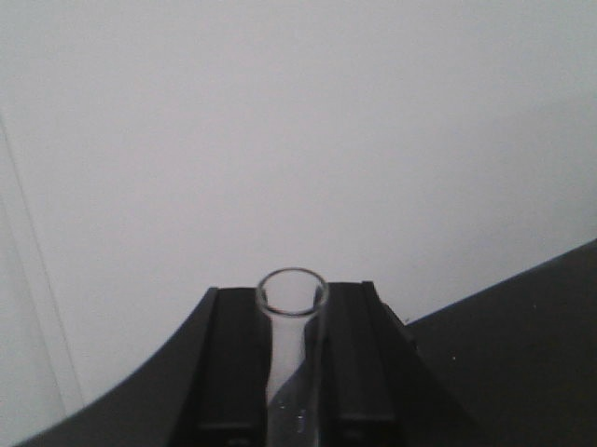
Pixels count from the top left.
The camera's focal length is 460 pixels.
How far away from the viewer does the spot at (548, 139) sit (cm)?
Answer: 110.8 cm.
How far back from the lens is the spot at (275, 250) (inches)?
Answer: 31.9 in.
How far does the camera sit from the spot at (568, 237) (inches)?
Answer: 47.1 in.
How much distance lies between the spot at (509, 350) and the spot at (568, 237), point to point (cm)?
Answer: 53.4 cm.
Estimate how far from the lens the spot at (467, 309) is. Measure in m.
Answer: 0.981 m.
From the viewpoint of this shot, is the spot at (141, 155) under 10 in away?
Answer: No.
